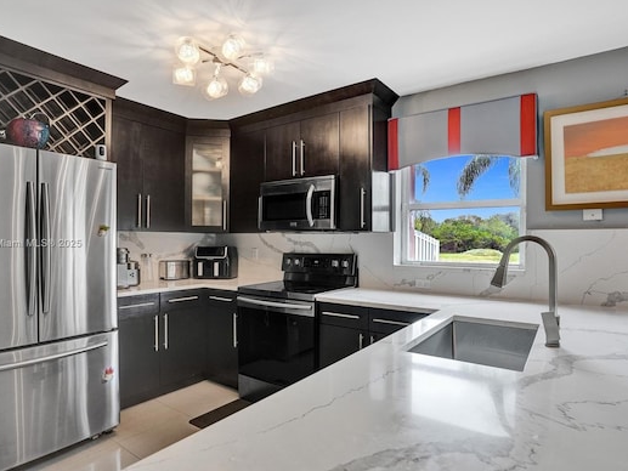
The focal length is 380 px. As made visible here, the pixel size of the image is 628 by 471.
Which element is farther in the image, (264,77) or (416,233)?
(416,233)

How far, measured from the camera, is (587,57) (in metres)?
2.26

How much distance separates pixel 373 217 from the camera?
2679 millimetres

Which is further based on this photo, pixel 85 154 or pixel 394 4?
pixel 85 154

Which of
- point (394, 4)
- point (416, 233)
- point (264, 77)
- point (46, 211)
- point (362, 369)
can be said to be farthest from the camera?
point (416, 233)

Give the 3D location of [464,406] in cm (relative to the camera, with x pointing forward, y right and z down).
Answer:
(83, 33, 38)

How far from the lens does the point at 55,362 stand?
2.09m

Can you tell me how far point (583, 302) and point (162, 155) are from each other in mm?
3232

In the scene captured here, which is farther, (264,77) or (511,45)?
(264,77)

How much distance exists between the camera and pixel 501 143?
7.95 feet

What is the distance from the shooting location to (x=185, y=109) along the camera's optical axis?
3208 millimetres

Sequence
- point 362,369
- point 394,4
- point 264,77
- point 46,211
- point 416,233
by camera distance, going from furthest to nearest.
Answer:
1. point 416,233
2. point 264,77
3. point 46,211
4. point 394,4
5. point 362,369

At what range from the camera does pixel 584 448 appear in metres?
0.67

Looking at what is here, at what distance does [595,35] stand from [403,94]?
1151 millimetres

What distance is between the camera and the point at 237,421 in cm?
75

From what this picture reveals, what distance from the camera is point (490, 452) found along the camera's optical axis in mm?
657

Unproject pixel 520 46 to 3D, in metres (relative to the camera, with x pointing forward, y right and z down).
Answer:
(2.13, 1.14, -1.04)

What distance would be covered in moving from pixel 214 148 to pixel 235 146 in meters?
0.20

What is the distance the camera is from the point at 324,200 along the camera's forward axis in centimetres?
278

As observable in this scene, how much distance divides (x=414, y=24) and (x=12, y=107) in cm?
241

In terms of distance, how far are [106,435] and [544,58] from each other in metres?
3.53

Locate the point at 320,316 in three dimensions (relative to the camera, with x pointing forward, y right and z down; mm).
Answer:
(2520, 40, 537)

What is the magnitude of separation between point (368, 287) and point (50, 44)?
2.54m
